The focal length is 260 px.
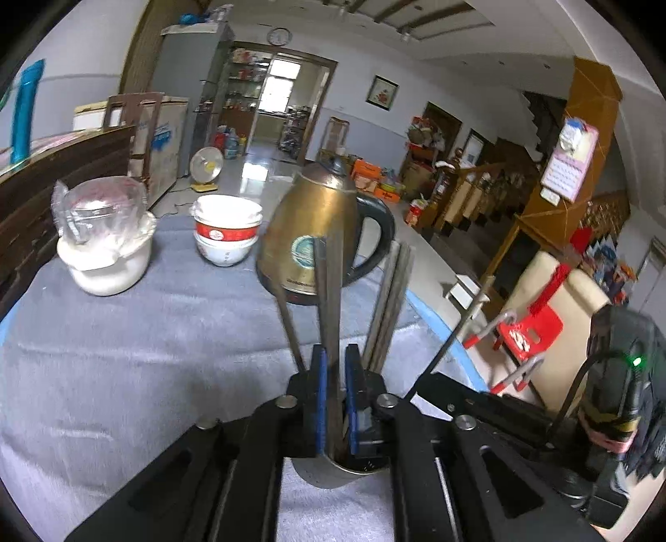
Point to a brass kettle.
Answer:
(321, 229)

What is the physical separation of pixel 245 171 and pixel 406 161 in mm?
3075

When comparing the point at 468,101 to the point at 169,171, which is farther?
the point at 468,101

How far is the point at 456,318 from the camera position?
1.745 meters

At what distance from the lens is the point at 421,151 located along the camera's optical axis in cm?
427.9

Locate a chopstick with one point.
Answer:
[331,292]

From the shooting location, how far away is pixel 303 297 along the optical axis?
42.0 cm

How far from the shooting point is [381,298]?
0.205 metres

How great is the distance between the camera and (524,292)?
143.4 centimetres

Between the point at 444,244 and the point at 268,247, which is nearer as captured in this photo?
the point at 268,247

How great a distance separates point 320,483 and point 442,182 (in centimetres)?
324.9

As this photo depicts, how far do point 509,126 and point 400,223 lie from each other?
382.4 cm

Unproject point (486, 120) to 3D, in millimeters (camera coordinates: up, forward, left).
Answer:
(3575, 3912, -3337)

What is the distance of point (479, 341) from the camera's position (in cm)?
157.8

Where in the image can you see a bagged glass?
(104, 242)

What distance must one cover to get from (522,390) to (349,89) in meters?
4.662

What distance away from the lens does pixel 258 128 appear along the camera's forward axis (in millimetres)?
4087

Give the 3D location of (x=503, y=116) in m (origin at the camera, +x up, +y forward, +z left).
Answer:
(3.451, 3.462, -3.507)

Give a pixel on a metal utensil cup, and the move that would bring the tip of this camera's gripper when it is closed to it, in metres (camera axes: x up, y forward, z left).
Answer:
[333, 475], offset (-0.122, 0.039, -0.002)

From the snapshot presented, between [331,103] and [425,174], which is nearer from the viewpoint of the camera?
[331,103]

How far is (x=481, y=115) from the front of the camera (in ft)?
12.557
